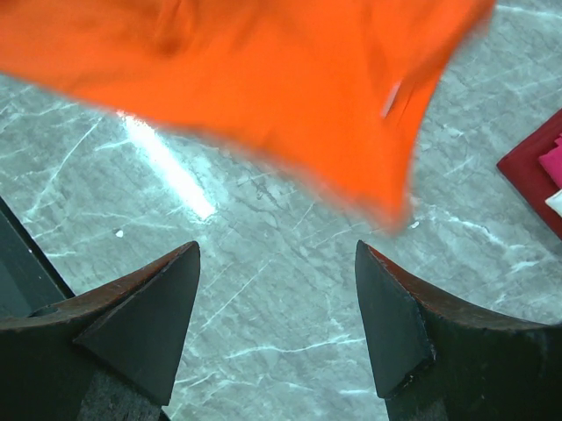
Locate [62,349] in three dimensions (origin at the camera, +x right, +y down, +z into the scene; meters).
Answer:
(-0.040, 0.025, 0.061)

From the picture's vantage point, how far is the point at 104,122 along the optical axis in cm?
32.0

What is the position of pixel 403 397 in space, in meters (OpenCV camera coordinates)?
(0.029, 0.048, 0.086)

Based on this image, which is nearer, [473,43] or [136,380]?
[136,380]

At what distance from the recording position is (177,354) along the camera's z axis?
12.1 cm

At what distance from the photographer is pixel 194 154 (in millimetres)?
310

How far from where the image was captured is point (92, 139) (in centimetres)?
32.2

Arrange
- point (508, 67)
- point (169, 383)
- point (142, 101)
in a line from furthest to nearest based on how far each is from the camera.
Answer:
point (142, 101) → point (508, 67) → point (169, 383)

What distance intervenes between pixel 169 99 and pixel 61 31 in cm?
12.8

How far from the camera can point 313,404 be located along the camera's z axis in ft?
0.971

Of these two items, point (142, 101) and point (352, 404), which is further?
point (142, 101)

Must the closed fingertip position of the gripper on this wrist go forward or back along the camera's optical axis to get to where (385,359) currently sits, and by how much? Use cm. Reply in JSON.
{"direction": "back", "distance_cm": 4.6}

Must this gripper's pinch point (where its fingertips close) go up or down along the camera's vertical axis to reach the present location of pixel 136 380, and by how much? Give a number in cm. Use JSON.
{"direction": "down", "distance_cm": 2.6}

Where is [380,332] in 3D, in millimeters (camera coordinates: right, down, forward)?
(29, 39, 107)

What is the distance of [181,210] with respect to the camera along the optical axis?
311 mm

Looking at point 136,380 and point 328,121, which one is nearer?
point 136,380

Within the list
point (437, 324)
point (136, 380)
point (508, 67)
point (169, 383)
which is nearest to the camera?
point (437, 324)

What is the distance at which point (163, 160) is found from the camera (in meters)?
0.313

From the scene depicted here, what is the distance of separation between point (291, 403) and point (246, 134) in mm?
238

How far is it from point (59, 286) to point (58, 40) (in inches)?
9.13

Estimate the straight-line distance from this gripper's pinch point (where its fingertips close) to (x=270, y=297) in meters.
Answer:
0.163

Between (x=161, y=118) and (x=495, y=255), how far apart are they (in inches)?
12.27

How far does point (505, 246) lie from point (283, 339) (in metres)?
0.201

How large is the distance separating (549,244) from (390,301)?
10.05 inches

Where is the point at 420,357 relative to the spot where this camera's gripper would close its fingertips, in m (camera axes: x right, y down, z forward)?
(0.034, 0.014, -0.075)

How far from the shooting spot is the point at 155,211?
0.314 meters

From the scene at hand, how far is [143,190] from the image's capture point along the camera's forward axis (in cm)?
31.5
